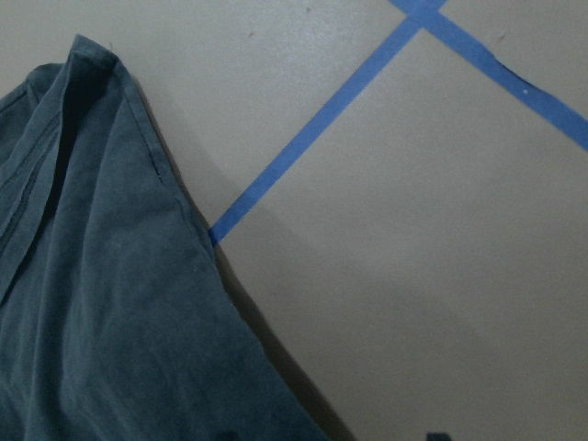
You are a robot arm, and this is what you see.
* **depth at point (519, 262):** 18.0 centimetres
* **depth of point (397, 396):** 19.0 centimetres
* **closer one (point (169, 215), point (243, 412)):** point (243, 412)
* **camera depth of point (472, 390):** 18.0 centimetres
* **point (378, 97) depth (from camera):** 21.2 centimetres
